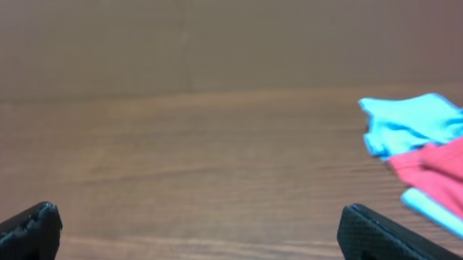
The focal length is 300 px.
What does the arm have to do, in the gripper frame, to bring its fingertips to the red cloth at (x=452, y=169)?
Right: 27.1 cm, then down: 12.1 cm, then forward: 19.4 cm.
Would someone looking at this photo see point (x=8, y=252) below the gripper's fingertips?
Yes.
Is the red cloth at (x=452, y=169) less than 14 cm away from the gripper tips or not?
No.
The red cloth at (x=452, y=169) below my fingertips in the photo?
No.
